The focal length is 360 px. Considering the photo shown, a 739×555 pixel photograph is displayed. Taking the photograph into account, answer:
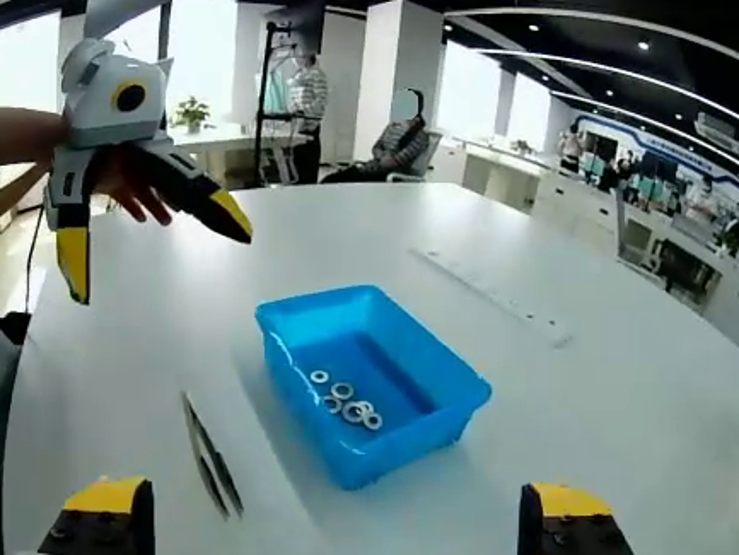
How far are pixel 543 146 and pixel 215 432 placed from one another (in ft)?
22.351

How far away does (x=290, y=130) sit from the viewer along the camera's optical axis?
219.8 cm

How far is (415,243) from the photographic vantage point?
2.069 feet

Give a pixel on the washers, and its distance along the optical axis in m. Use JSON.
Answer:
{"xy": [343, 397], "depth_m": 0.276}

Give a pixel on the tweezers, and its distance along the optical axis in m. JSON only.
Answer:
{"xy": [207, 456], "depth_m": 0.207}

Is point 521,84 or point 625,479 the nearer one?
point 625,479

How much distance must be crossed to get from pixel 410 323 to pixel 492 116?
567.7 cm

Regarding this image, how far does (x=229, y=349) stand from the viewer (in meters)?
0.316

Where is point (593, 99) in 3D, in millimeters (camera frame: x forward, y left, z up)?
(4888, -3927, 3234)

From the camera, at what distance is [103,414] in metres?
0.216

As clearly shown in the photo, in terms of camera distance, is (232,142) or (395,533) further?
(232,142)

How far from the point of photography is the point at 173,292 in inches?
15.38

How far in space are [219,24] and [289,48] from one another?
2.290 meters

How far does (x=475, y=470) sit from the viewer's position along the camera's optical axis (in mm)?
230

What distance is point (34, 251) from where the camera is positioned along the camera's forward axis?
470 mm

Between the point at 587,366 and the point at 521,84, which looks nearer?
the point at 587,366

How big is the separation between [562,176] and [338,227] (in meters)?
2.315

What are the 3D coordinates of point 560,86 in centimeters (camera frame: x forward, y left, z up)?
(522.7, -348.0, 356.5)

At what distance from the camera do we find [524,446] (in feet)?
0.834
